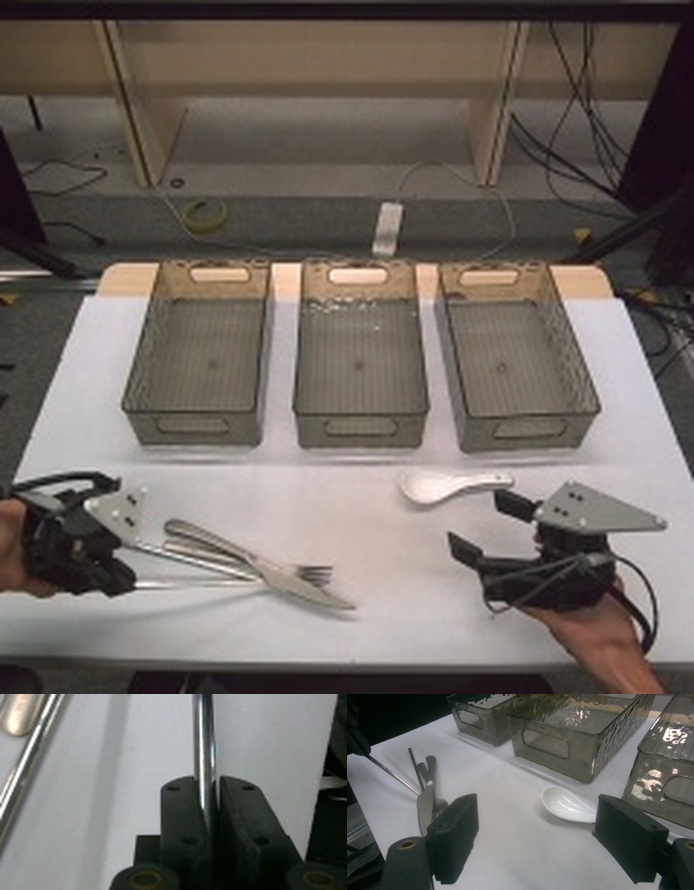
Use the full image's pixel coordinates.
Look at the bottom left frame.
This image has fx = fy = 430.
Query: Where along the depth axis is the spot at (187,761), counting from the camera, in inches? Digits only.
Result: 6.3
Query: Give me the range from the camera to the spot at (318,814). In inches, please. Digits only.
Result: 11.8
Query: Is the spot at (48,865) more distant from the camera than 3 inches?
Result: yes
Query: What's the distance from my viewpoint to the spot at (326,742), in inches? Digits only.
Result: 6.5
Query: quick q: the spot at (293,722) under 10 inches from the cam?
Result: yes
